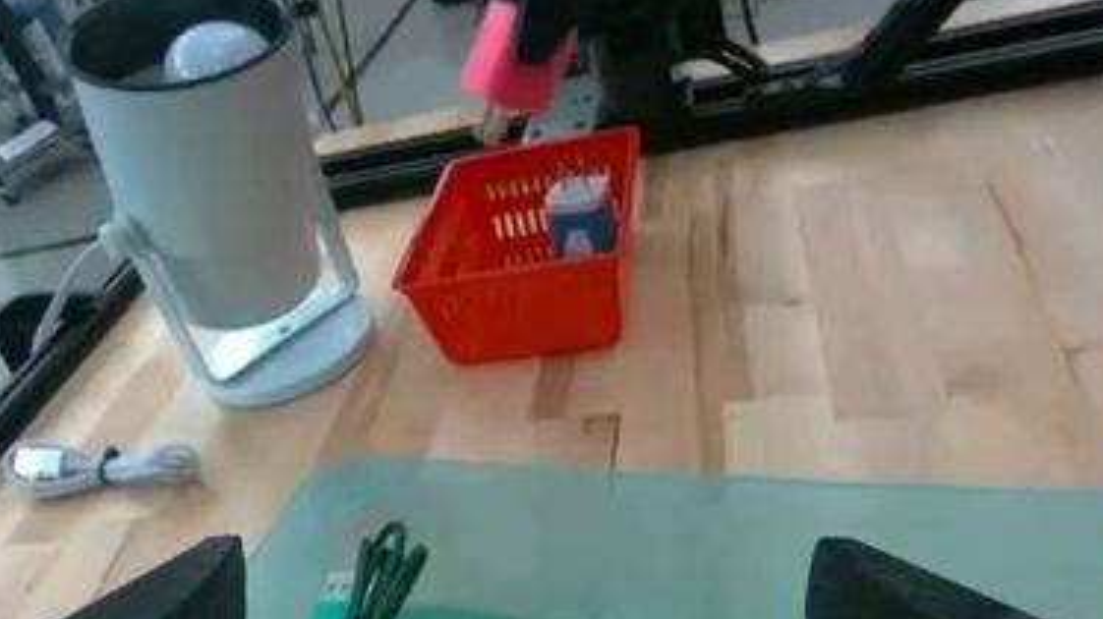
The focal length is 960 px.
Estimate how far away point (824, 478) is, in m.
0.356
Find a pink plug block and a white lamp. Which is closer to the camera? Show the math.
Pink plug block: pixel (517, 84), depth ≈ 38.6 cm
White lamp: pixel (184, 48), depth ≈ 44.5 cm
Depths: 38.6 < 44.5
Closer to the camera: pink plug block
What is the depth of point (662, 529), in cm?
36.2
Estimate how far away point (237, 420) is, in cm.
51.1
